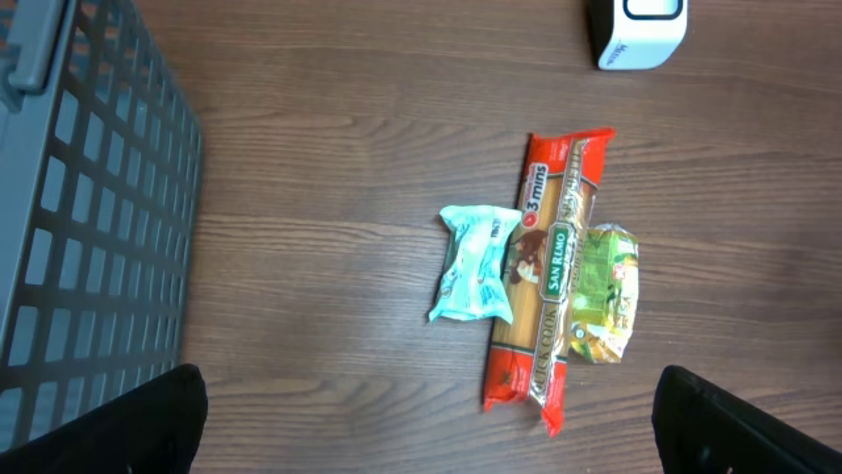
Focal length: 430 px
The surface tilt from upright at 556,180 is 54 deg.
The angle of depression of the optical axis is 76 deg.
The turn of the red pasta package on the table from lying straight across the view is 75 deg.
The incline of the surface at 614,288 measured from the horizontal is 8 deg.
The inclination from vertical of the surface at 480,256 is 72 deg.
